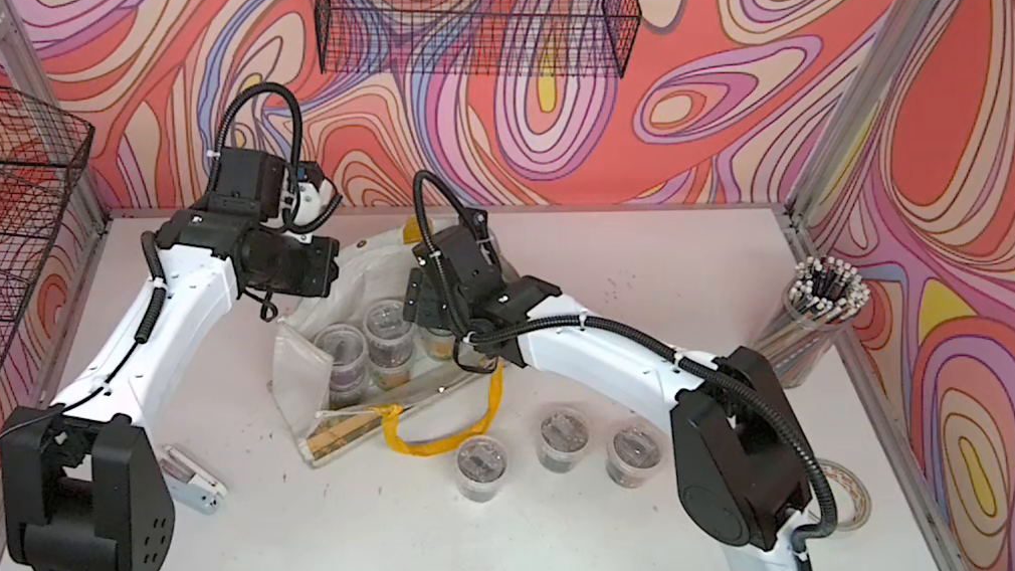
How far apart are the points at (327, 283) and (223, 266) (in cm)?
18.9
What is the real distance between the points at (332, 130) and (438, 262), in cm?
47.0
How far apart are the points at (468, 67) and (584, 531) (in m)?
0.648
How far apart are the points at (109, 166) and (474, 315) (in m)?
0.758
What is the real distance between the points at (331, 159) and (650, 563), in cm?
74.4
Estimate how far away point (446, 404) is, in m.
0.991
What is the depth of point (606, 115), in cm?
113.2
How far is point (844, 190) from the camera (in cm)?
115.3
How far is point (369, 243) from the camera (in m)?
0.899
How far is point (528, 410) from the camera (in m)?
0.992
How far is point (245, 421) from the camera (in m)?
0.974
